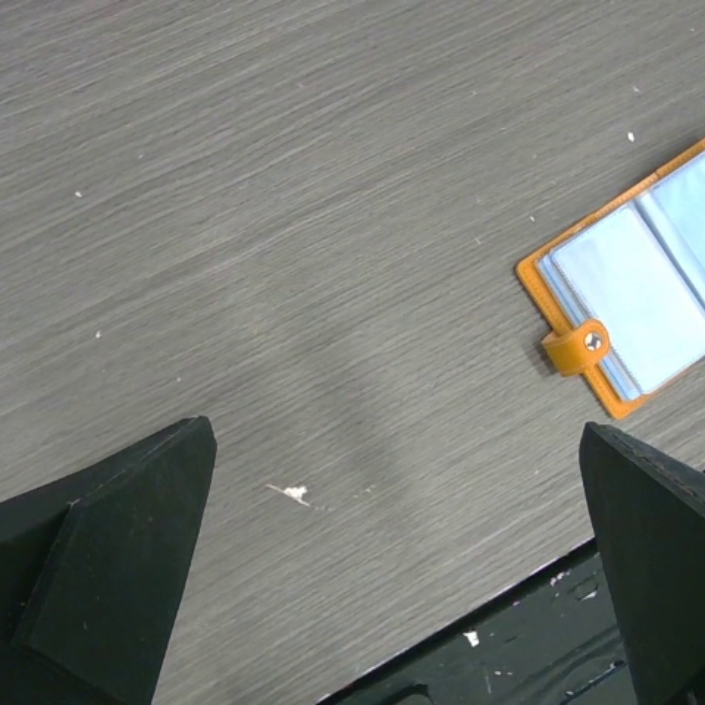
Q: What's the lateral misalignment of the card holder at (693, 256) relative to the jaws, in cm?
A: 16 centimetres right
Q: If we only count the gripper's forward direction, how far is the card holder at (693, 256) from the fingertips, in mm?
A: 186 millimetres
